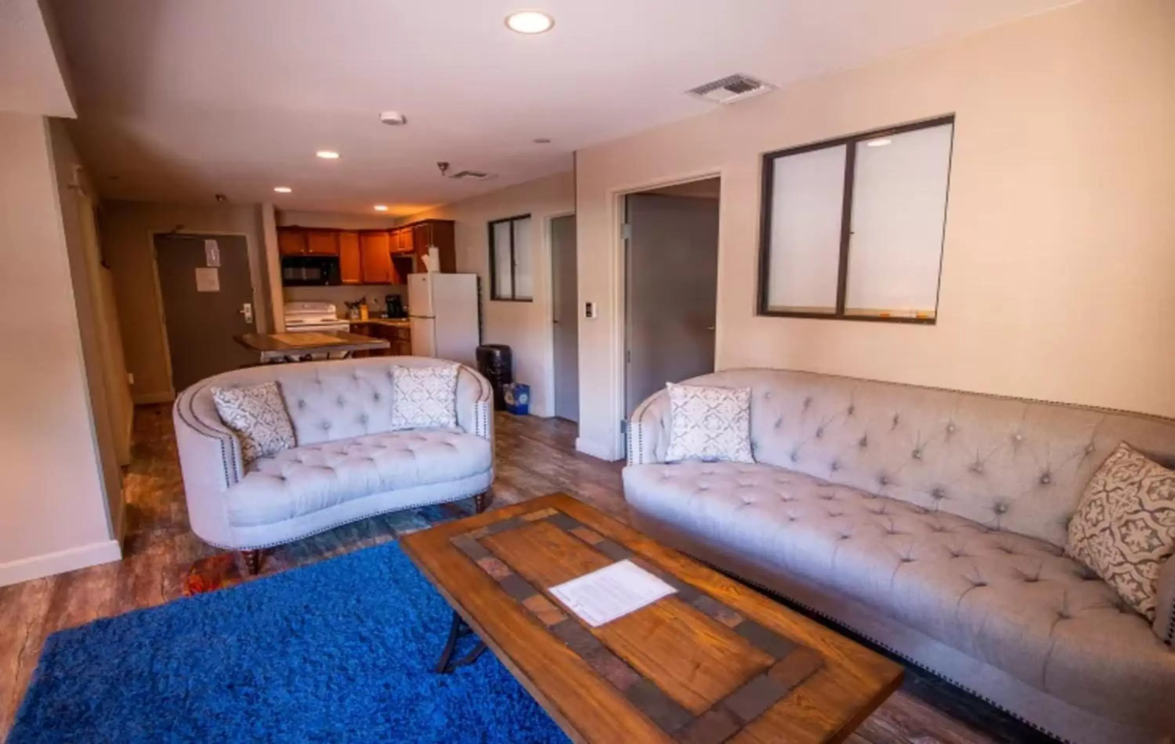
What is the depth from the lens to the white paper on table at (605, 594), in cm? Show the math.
Opposite edges: (549, 588), (677, 591)
Physical size across the line of sight ≈ 35.7 cm
Size in the image = √((677 - 549)² + (591 - 588)²) = 128 px
Focal length ≈ 560 px
Depth = focal length × physical size / size in the image = 560 × 35.7 / 128 = 156.2 cm
